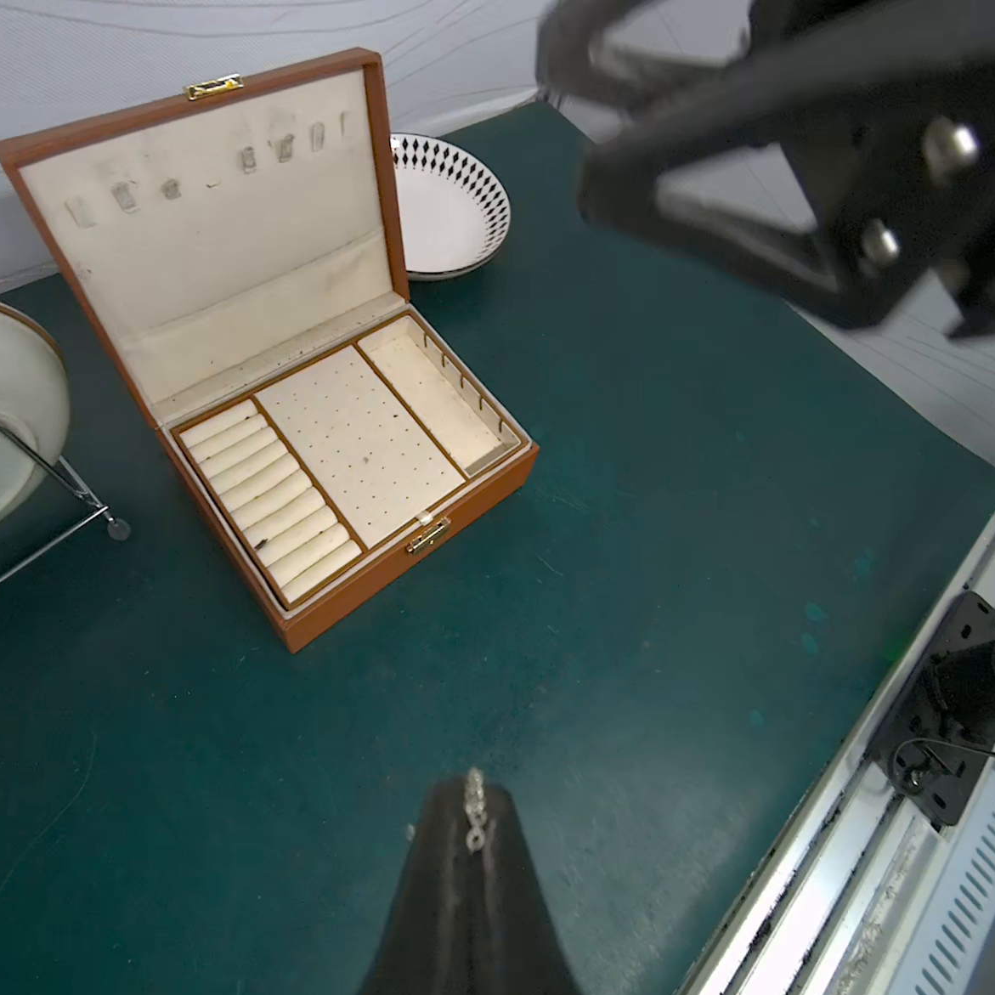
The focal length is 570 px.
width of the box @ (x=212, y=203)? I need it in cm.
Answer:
Just about 23.2cm.
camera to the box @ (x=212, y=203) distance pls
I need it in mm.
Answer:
Roughly 370mm from the viewpoint.
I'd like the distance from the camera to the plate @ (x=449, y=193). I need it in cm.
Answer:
The camera is 64.8cm from the plate @ (x=449, y=193).
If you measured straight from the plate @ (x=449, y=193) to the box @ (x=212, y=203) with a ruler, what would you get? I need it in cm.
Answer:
Around 34.4cm.
